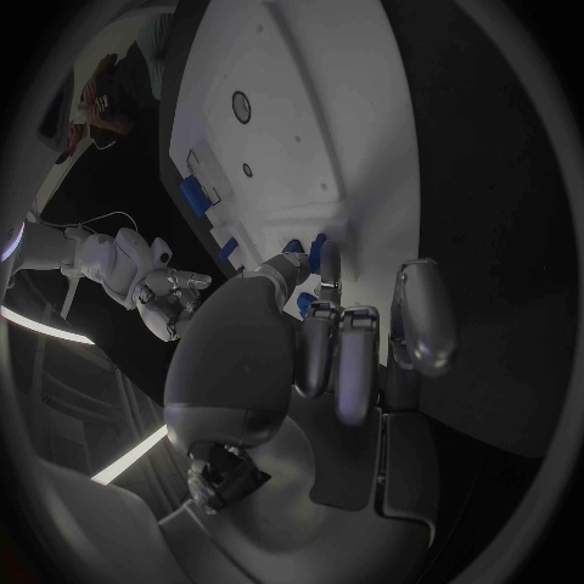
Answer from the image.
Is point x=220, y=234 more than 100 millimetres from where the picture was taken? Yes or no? yes
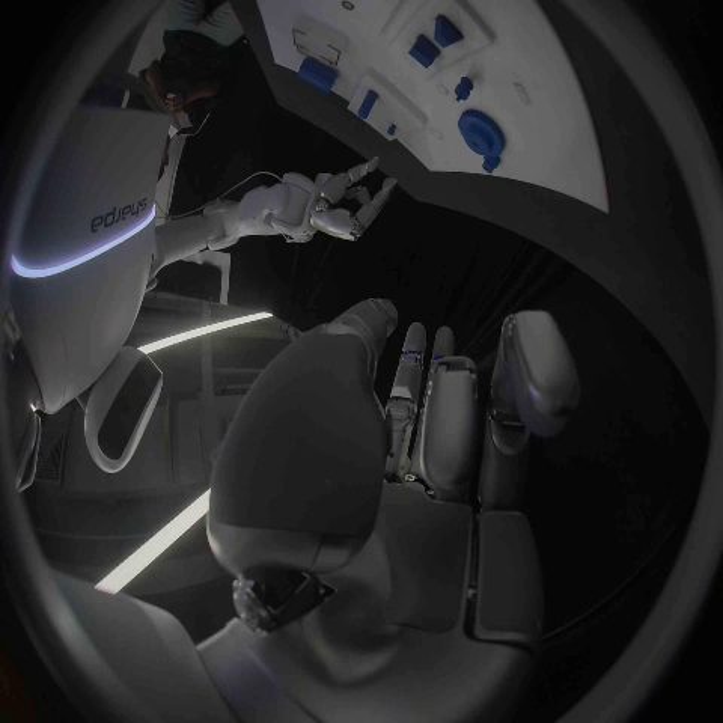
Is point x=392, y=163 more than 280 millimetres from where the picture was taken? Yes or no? yes
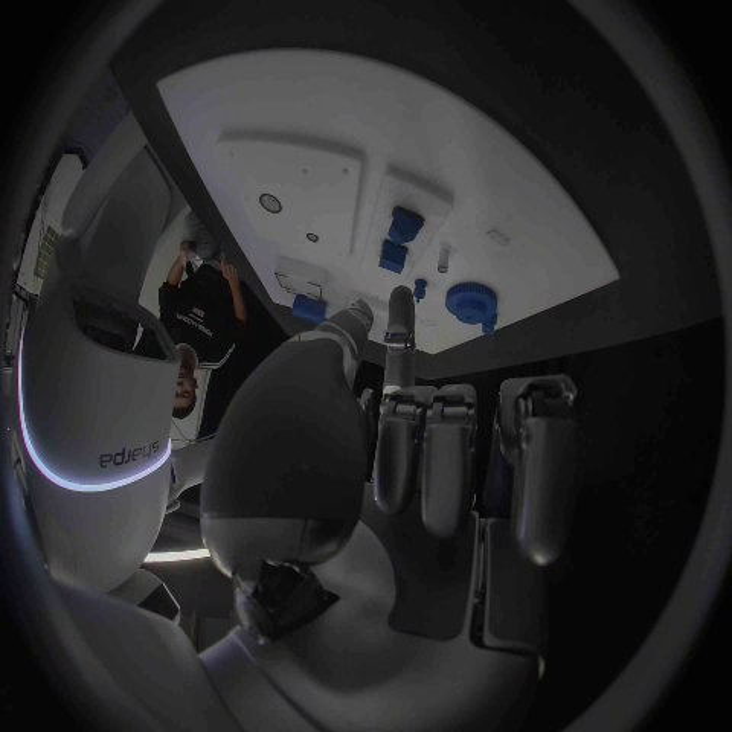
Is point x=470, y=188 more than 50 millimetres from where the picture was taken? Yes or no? yes
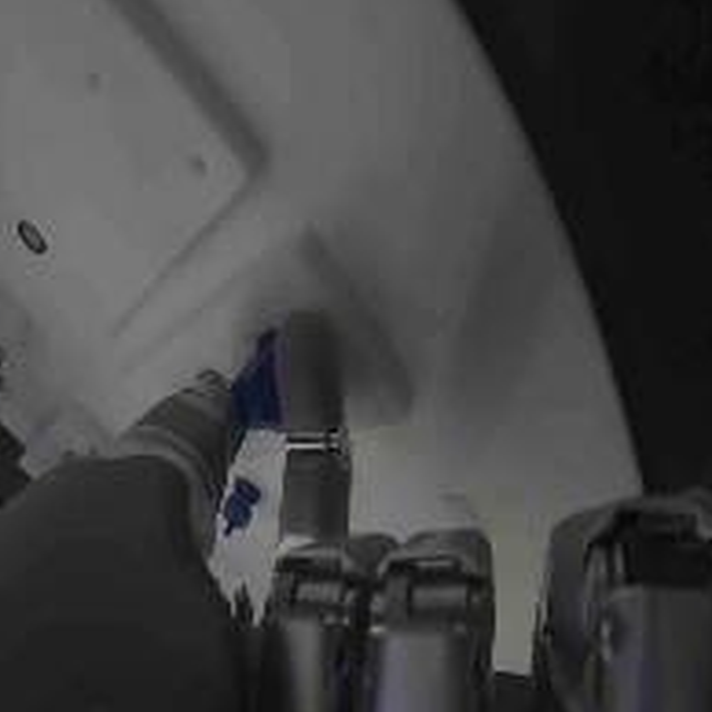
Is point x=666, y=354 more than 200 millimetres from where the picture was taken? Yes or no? no
